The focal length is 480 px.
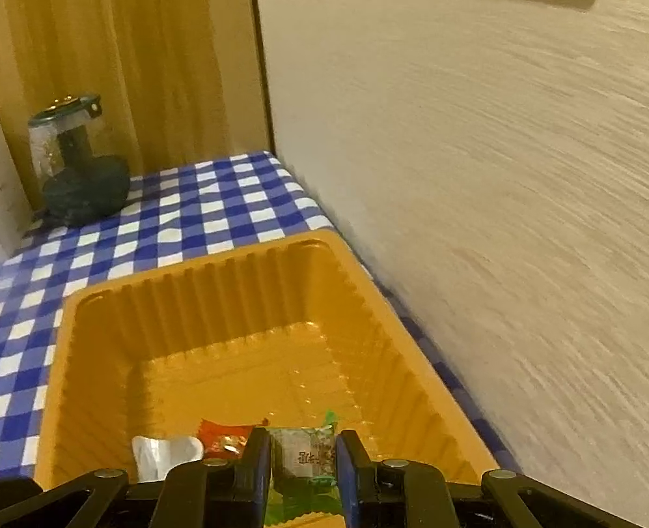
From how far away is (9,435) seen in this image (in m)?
0.302

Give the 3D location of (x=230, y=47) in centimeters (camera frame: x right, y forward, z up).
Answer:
(-13.5, 66.5, 32.5)

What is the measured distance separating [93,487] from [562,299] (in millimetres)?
205

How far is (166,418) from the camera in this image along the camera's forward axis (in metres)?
0.311

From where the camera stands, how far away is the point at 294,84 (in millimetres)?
568

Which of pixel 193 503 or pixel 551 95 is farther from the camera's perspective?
pixel 551 95

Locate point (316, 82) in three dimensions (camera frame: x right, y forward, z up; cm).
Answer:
(-0.7, 48.9, 19.1)

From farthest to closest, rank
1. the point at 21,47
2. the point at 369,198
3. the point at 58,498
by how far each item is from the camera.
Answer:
the point at 21,47, the point at 369,198, the point at 58,498

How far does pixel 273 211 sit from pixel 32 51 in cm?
43.3

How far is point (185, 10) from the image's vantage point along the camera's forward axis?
0.616 meters

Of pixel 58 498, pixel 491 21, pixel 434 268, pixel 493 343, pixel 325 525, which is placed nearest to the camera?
pixel 58 498

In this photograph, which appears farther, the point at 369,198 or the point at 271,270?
the point at 369,198

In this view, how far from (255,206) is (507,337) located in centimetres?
38.9

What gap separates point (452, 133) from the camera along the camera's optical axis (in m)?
0.270

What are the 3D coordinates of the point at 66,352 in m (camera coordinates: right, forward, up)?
(-0.167, 0.279, -0.054)

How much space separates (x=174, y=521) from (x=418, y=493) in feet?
0.141

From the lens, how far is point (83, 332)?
31.3cm

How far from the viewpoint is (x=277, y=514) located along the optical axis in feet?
0.395

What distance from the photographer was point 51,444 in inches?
8.47

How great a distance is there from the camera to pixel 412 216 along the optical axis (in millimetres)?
351

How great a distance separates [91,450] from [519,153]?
280mm

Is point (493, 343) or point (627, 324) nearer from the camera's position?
point (627, 324)

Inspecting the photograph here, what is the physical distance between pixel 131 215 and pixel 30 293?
18.0 cm
